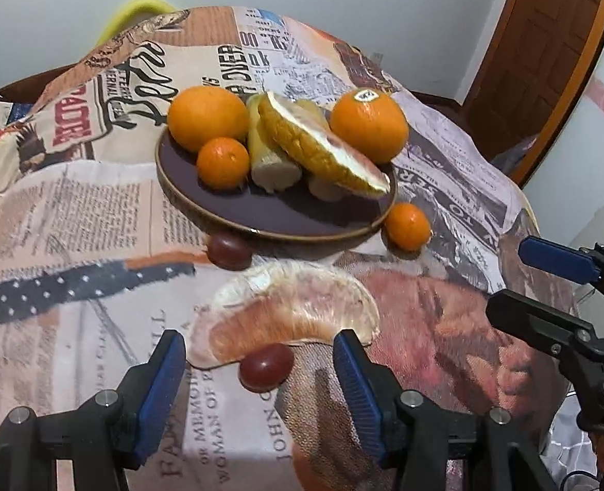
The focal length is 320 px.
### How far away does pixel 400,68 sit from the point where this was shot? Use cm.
Roughly 174.4 centimeters from the viewpoint.

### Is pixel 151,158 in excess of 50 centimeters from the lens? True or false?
false

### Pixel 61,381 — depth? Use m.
The camera is 0.107 meters from pixel 61,381.

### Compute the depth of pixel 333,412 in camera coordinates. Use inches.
Close to 5.3 inches.

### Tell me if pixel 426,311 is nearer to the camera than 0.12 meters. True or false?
false

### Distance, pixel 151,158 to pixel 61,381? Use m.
Best guess: 0.178 meters.

